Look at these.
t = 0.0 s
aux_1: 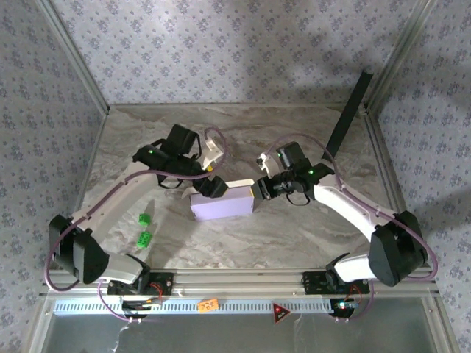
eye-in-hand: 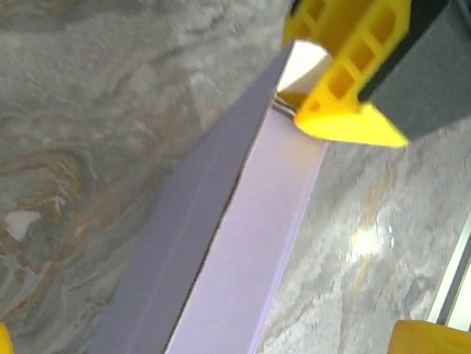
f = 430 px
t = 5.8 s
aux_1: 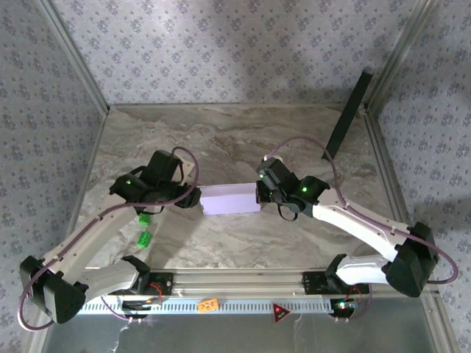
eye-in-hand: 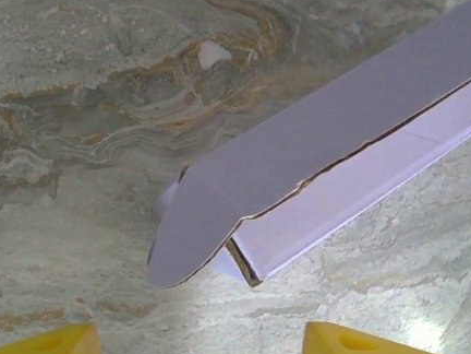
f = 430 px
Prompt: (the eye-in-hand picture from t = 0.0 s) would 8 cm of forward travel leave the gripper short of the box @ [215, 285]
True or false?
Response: False.

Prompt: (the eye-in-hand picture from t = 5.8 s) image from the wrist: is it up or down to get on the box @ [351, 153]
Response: Up.

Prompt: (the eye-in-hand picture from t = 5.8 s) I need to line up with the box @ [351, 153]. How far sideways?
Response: Right by 4.7 cm.

